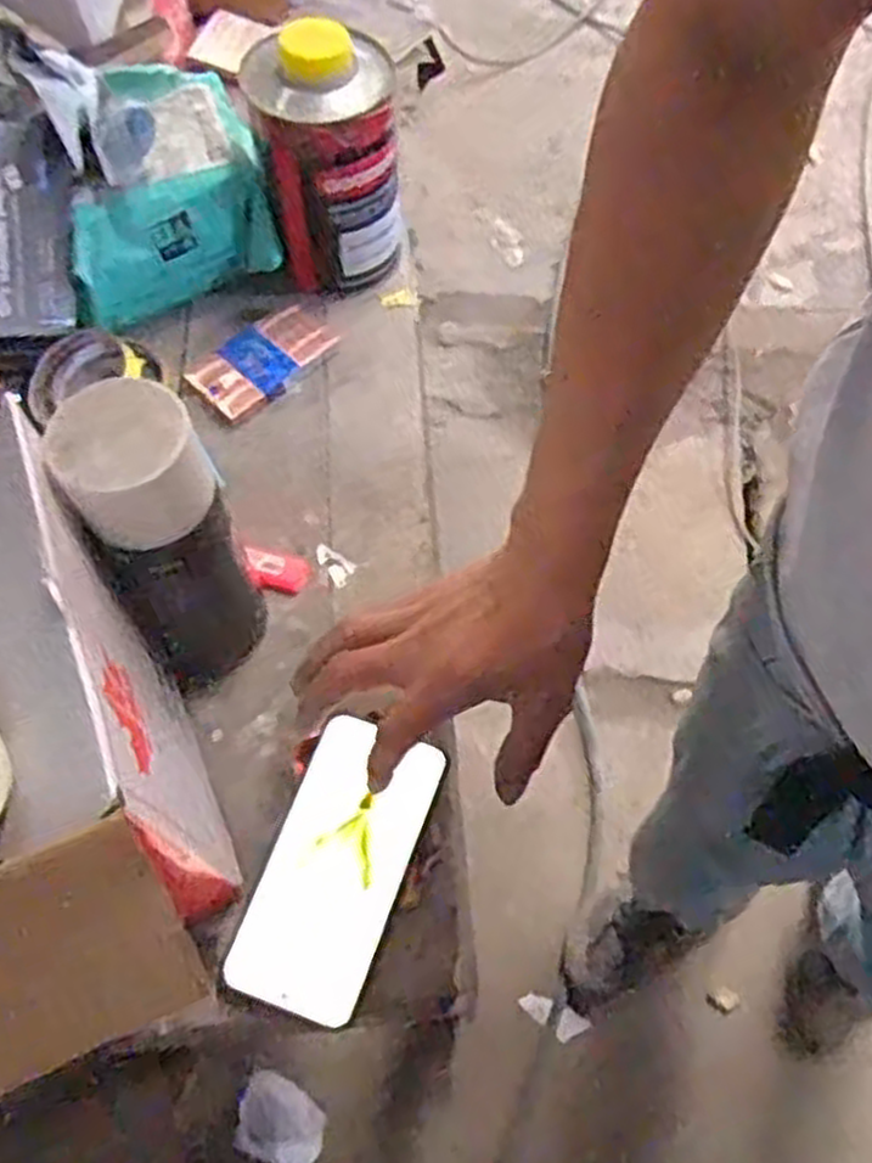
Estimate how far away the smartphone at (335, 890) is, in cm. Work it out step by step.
Edge pixels: (375, 725), (264, 1004)
True size across the line of sight ≈ 16.1 cm
Size in pixels = √((375 - 264)² + (1004 - 725)²) = 300 px
Focal length ≈ 960 px
Depth = focal length · true size / size in pixels = 960 · 16.1 / 300 = 51.5 cm
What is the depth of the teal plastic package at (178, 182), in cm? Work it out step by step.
Edge pixels: (134, 64), (134, 326)
True size across the line of sight ≈ 18.7 cm
Size in pixels = 326 - 64 = 262 px
Depth = focal length · true size / size in pixels = 960 · 18.7 / 262 = 68.5 cm
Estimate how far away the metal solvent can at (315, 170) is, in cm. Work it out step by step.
Edge pixels: (297, 17), (368, 287)
True size across the line of sight ≈ 19.7 cm
Size in pixels = √((368 - 297)² + (287 - 17)²) = 279 px
Depth = focal length · true size / size in pixels = 960 · 19.7 / 279 = 67.8 cm
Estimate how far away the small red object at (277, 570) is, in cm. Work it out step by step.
Edge pixels: (243, 563), (312, 578)
True size across the line of sight ≈ 4.5 cm
Size in pixels = √((312 - 243)² + (578 - 563)²) = 71 px
Depth = focal length · true size / size in pixels = 960 · 4.5 / 71 = 60.8 cm
